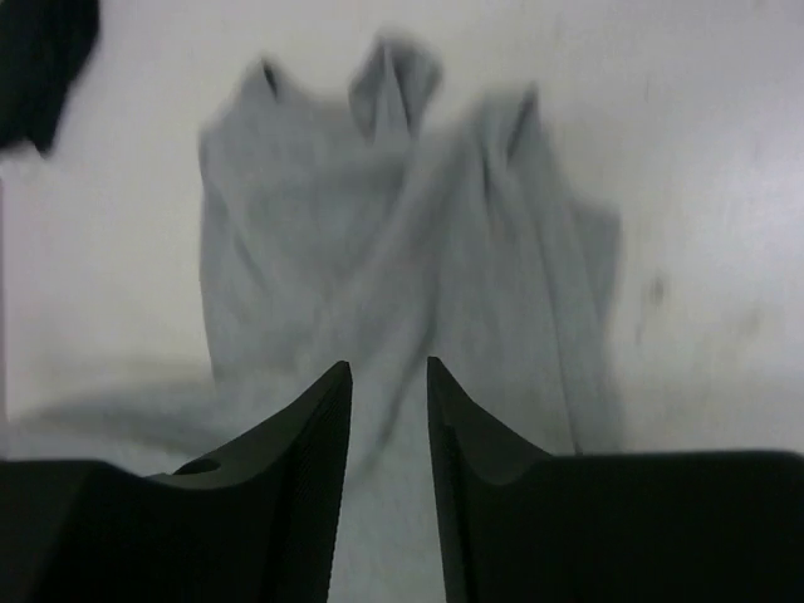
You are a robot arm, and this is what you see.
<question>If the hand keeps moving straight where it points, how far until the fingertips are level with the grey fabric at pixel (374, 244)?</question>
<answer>4.6 inches</answer>
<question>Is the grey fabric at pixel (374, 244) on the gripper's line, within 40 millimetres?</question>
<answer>No</answer>
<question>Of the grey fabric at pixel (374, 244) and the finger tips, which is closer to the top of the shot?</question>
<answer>The grey fabric at pixel (374, 244)</answer>
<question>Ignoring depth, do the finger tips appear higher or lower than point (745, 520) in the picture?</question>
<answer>Higher</answer>
